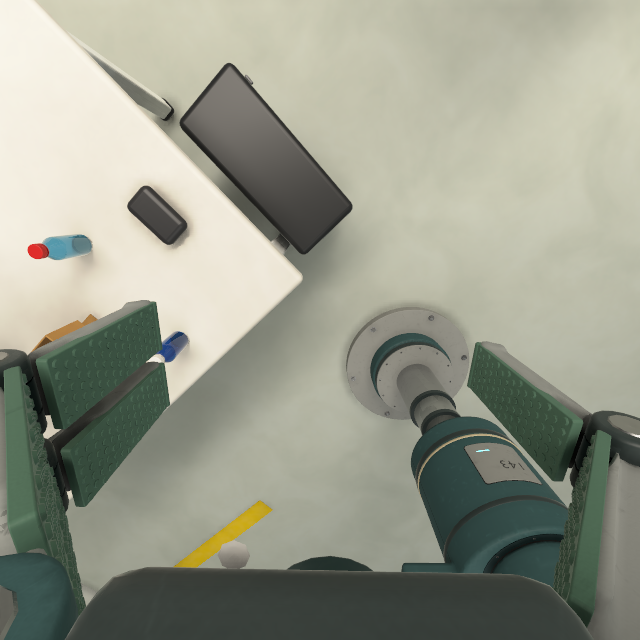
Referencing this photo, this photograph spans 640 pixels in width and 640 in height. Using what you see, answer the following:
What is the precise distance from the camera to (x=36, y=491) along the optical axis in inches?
2.21

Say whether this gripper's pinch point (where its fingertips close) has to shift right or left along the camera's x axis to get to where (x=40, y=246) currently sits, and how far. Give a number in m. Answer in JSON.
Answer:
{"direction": "left", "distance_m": 0.441}

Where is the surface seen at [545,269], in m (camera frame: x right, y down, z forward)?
(0.967, -0.217, 1.395)

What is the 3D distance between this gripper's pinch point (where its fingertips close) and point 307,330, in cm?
129.9

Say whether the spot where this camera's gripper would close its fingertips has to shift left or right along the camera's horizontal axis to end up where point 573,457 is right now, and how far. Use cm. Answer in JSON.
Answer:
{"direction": "right", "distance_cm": 9.4}

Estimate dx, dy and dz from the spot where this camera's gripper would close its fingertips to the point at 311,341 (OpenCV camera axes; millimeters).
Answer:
(-38, 77, 1315)

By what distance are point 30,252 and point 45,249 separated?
0.020m

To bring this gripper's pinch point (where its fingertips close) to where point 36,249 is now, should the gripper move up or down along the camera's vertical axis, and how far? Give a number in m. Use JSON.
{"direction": "up", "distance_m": 0.132}

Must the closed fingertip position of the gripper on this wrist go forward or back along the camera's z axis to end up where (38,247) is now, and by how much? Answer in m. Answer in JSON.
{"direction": "forward", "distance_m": 0.337}

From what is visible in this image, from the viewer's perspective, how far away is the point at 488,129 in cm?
121.9

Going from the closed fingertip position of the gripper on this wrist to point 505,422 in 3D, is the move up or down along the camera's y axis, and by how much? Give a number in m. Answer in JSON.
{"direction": "down", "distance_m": 0.024}

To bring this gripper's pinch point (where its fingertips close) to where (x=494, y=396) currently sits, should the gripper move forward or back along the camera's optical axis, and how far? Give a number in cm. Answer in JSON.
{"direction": "back", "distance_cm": 2.3}

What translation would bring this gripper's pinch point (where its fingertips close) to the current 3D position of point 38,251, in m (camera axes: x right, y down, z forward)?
(-0.444, -0.130, 0.339)

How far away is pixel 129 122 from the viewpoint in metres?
0.553

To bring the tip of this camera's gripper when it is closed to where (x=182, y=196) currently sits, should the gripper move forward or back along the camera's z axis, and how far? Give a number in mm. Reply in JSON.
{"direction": "forward", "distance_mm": 418}

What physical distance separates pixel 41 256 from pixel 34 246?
0.017 meters

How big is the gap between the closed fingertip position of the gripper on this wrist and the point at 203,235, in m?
0.525

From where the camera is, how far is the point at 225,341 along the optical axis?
0.686 meters

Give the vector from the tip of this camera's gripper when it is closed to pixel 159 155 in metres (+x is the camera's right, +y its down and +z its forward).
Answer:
(-0.280, -0.310, 0.396)

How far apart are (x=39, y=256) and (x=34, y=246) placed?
0.052 feet
